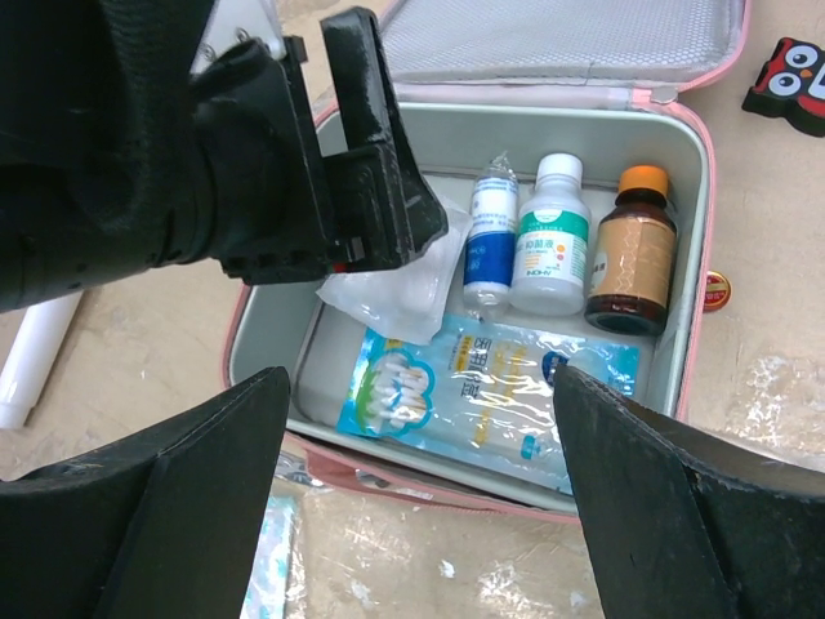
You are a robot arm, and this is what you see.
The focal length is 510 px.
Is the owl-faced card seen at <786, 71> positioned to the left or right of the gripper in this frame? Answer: right
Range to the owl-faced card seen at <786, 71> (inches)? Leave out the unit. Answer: 12.8
